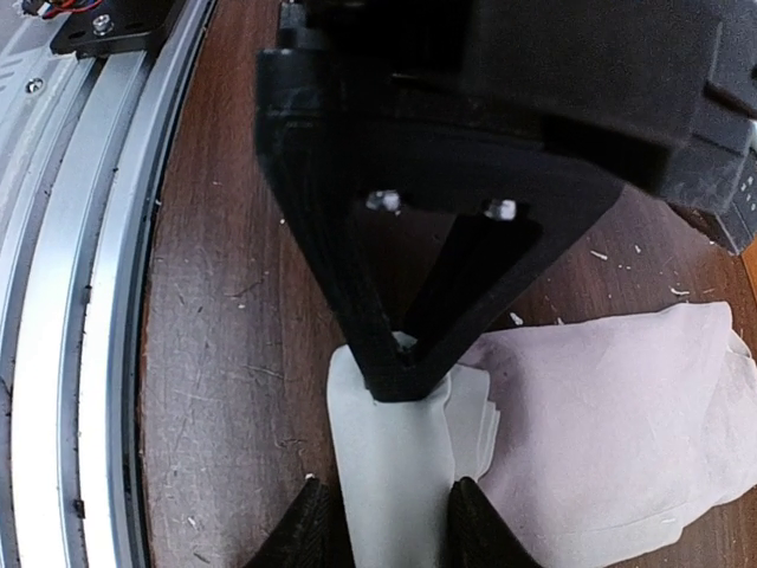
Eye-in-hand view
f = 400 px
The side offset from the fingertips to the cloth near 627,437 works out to nine centimetres to the right.
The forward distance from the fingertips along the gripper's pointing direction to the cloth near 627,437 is three centimetres.
